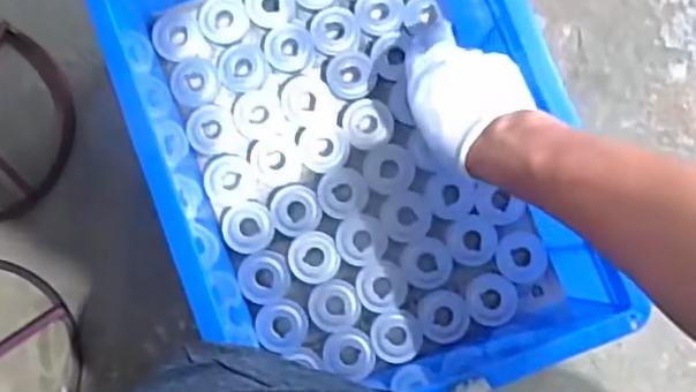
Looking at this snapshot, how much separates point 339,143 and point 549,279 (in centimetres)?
22.4

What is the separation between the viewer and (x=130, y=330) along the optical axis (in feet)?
2.040

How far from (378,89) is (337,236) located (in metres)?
0.137

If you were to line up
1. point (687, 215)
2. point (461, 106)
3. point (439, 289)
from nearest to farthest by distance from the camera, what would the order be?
point (687, 215) < point (461, 106) < point (439, 289)

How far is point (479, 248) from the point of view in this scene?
0.605 metres

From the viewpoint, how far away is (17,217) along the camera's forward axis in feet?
2.035

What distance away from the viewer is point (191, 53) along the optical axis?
2.046 ft

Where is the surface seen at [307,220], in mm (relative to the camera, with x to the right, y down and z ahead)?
(-36, 22, 605)

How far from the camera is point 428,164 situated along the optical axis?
60.8 cm

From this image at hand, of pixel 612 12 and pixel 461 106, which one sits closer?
pixel 461 106

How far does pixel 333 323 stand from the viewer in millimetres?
598

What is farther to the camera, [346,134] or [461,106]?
[346,134]

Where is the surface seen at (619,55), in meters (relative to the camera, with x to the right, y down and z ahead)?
(0.256, -0.132, 0.642)

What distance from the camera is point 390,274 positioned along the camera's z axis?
604mm

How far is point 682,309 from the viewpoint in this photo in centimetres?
35.2

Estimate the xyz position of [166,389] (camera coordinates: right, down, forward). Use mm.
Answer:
(-97, 104, 366)

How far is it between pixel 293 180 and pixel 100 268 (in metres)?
0.198

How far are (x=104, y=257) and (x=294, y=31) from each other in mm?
272

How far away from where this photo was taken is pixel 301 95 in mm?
621

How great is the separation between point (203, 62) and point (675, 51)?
0.442 m

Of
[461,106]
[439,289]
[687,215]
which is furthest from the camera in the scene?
[439,289]

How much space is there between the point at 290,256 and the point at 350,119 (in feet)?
0.440
